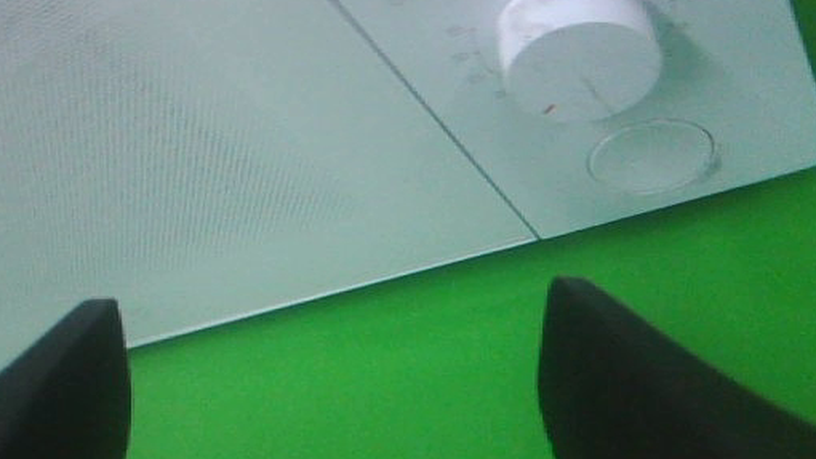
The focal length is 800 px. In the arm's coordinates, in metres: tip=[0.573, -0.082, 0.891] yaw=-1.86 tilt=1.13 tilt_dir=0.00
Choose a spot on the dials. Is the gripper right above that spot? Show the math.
Dials: pixel (581, 45)
Going straight down, the gripper lands: below the image
Error right in the image ≈ 0.046 m
Error up in the image ≈ 0.084 m
Image right, in the arm's axes = (cos(yaw), sin(yaw)) = (cos(-1.86), sin(-1.86)) = (-0.285, -0.958)
Image up, in the arm's axes = (-sin(yaw), cos(yaw)) = (0.958, -0.285)
Move = error right × image right + error up × image up = 0.046 × (-0.285, -0.958) + 0.084 × (0.958, -0.285) = (0.067, -0.068) m
Target = tip + move = (0.573, -0.082) + (0.067, -0.068) = (0.640, -0.150) m
Distance to move = √(0.067² + (-0.068)²) = 0.095 m
Lined up (within 0.02 m)? 0.095 ≥ 0.02, so no
